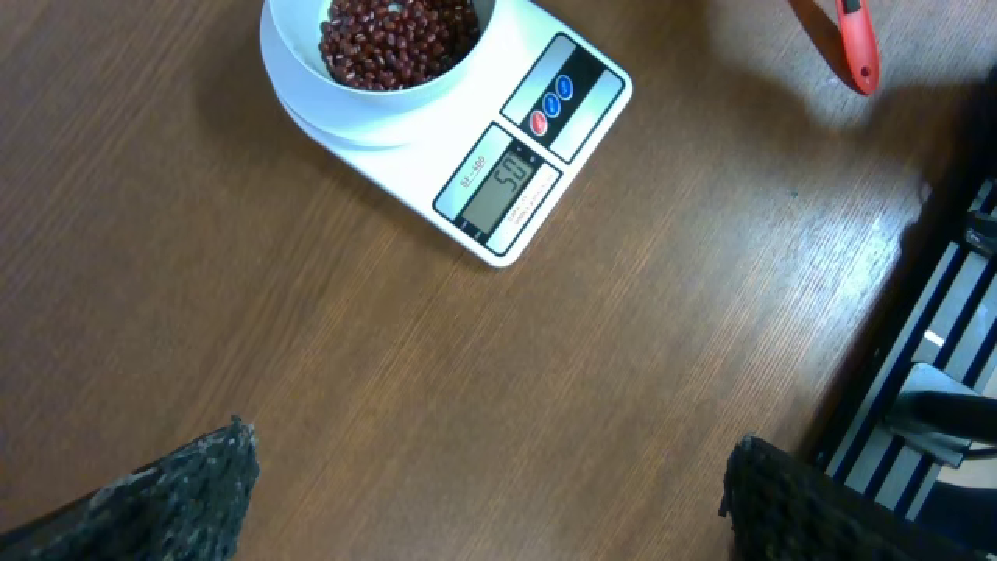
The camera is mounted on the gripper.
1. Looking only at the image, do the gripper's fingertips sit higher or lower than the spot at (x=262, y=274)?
The gripper's fingertips are lower in the image.
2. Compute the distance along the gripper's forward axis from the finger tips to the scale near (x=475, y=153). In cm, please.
Approximately 24.8cm.
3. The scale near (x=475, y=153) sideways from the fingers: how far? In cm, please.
About 1.5cm left, I think.
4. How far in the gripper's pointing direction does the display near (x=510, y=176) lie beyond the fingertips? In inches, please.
9.6in or so.
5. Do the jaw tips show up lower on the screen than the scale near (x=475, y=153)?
Yes.
